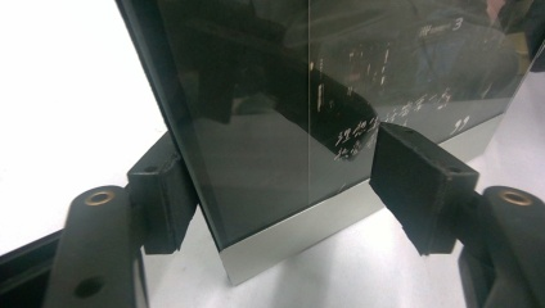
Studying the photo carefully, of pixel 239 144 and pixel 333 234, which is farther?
pixel 333 234

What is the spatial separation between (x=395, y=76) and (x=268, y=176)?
0.051 m

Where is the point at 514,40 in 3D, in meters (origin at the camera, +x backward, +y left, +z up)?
(-0.108, -0.094, 0.044)

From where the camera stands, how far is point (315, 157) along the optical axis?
0.298 feet

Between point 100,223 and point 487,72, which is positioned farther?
point 487,72

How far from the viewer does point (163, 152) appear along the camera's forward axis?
0.080 metres

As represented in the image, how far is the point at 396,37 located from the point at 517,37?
0.217ft

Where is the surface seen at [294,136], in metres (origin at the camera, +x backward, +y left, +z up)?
(-0.082, -0.007, 0.005)

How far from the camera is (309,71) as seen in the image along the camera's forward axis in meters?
0.073

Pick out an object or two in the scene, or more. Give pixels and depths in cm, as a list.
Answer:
- silver base strip (302, 234): 11.0 cm

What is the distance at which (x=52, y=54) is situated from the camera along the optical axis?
0.205 meters

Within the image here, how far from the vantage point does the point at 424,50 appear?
0.291ft

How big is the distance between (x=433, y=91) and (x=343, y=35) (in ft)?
0.170

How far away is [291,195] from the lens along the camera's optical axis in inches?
3.74

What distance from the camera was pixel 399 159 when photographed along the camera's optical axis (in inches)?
3.47

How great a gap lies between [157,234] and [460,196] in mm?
81

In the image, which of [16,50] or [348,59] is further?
[16,50]

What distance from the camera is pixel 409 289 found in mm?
120
